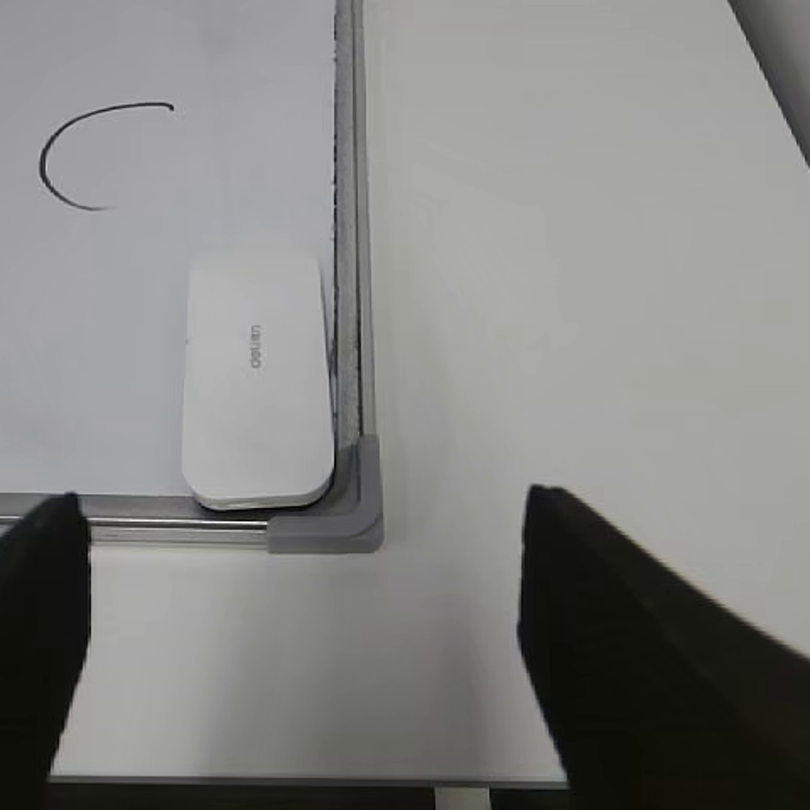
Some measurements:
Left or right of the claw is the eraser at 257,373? From what I can see, left.
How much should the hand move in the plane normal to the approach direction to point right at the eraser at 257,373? Move the gripper 16 millimetres left and 77 millimetres down.
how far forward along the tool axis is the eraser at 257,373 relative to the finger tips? Something like 233 millimetres.
